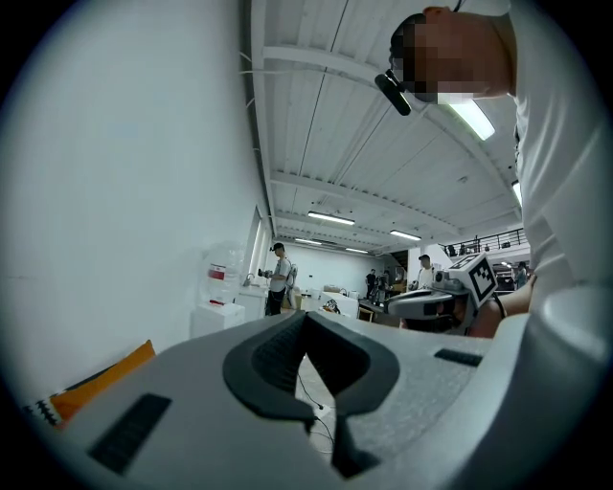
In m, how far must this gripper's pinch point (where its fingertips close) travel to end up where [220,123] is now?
1.470

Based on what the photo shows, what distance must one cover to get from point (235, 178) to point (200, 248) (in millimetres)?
895

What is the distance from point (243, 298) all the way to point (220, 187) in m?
1.882

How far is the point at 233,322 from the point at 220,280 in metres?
0.372

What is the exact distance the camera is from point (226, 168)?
3.973 feet

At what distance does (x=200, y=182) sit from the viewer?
2.863 feet

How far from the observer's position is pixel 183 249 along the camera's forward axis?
2.640ft

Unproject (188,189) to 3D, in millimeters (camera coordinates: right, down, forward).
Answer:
(-778, -359, 757)

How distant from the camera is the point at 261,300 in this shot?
2.354 m

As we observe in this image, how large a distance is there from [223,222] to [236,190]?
439 millimetres

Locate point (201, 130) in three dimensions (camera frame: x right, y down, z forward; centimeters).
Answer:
(-71.5, -77.0, 69.8)

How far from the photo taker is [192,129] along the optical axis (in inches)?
24.04

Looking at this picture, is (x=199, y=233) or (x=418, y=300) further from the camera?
(x=199, y=233)

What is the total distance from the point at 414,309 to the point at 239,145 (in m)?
1.900

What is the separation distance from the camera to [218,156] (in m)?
1.015

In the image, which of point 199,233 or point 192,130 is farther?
point 199,233

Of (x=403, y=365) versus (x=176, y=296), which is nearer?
(x=403, y=365)

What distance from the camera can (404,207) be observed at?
2.993m

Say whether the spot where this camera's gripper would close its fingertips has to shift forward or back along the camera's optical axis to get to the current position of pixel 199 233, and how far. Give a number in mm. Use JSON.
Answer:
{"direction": "forward", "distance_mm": 870}

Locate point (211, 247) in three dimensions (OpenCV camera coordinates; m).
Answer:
(-0.874, 0.034, 1.180)

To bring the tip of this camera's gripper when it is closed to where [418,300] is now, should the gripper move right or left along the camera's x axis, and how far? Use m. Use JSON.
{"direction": "right", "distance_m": 0.151}

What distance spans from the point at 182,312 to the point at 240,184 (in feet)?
4.973

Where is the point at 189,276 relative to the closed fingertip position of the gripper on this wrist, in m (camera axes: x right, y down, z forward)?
(-0.881, 0.188, 0.775)

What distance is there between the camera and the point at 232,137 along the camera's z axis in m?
1.129

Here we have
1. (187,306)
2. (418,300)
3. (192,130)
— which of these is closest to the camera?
(418,300)

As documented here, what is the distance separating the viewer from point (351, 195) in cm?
280.6

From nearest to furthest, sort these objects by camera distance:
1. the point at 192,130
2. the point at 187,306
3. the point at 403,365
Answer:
the point at 403,365 → the point at 192,130 → the point at 187,306
